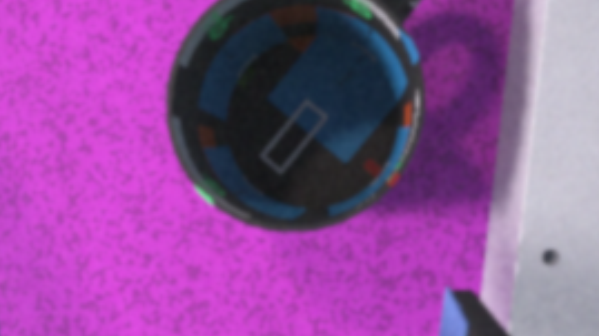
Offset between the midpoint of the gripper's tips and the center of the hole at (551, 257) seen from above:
0.08m
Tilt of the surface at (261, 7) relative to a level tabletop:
89 degrees
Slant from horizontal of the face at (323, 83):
0 degrees
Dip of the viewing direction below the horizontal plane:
83 degrees
